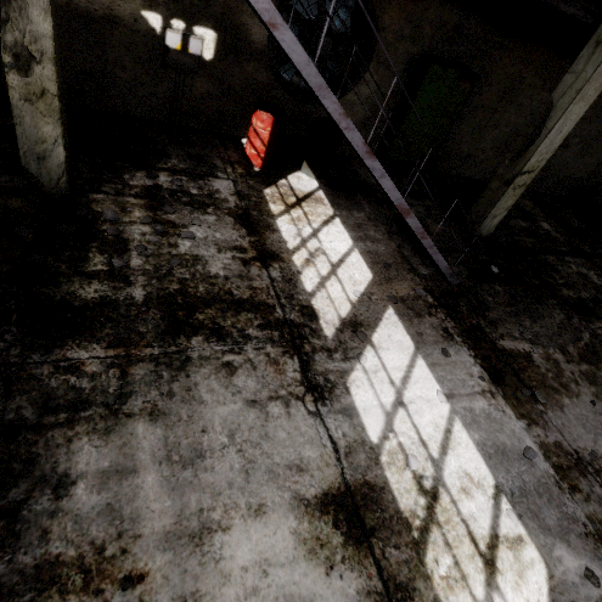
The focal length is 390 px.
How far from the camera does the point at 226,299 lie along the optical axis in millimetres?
4874

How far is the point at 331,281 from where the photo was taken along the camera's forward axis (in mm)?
5803

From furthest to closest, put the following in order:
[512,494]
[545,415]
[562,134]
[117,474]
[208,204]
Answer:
[562,134], [208,204], [545,415], [512,494], [117,474]

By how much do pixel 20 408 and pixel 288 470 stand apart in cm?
235

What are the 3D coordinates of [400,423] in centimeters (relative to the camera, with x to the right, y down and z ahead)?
(113, 139, 435)

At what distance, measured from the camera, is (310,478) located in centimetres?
359

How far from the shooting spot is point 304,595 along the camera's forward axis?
9.64ft

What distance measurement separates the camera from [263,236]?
607 cm

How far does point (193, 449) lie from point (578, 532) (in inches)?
162

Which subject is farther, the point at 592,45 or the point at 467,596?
the point at 592,45

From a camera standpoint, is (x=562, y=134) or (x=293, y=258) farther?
(x=562, y=134)

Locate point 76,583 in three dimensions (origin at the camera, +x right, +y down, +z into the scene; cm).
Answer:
(-151, 189, 260)

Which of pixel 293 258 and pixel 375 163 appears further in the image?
pixel 293 258

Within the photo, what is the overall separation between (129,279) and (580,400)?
21.2ft

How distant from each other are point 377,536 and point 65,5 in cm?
837

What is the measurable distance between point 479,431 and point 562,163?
36.6ft

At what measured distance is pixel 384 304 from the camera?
5.81 meters

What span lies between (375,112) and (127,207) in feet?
20.1

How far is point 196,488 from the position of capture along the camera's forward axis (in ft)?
10.6

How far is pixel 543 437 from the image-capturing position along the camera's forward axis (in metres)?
4.89

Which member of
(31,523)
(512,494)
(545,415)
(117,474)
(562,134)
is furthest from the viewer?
(562,134)

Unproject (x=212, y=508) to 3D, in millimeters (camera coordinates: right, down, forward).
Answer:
(-723, 1702, 3166)

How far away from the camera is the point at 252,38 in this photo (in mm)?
7169
